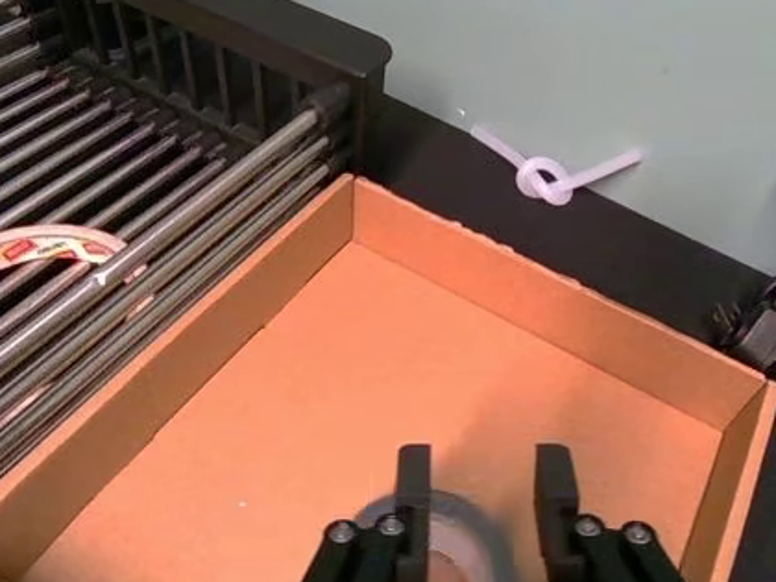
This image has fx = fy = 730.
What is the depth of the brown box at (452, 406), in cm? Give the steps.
Actual size ≈ 25.1 cm
Edges: (21, 464), (743, 367)
Size in pixels = √((743 − 21)² + (464 − 367)²) = 728 px
Distance from the camera = focal length × actual size / size in pixels = 730 × 25.1 / 728 = 25.2 cm
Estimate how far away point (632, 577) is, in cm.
14.8
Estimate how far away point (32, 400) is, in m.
0.22
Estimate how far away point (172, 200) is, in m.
0.34
